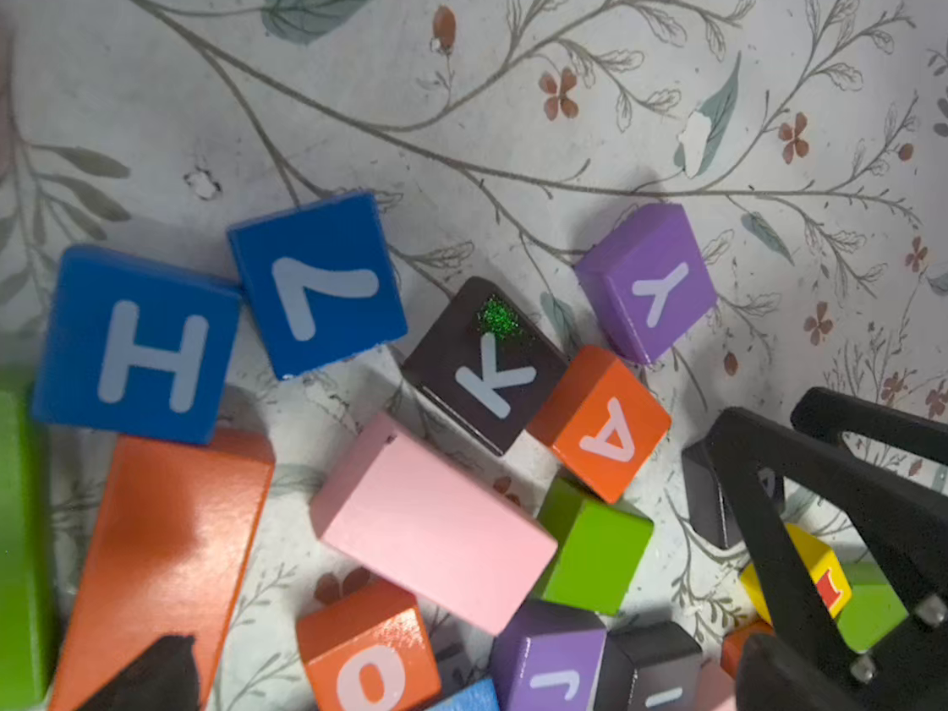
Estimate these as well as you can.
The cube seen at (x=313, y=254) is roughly 0.029 m across.
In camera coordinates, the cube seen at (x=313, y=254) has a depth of 0.113 m.
